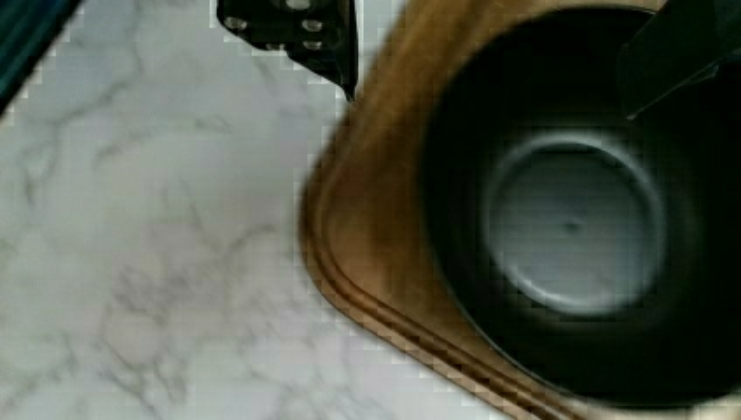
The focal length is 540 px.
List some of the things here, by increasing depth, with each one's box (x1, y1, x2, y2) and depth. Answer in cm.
black bowl: [419, 9, 741, 408]; 28.3 cm
brown wooden cutting board: [301, 0, 741, 420]; 28.9 cm

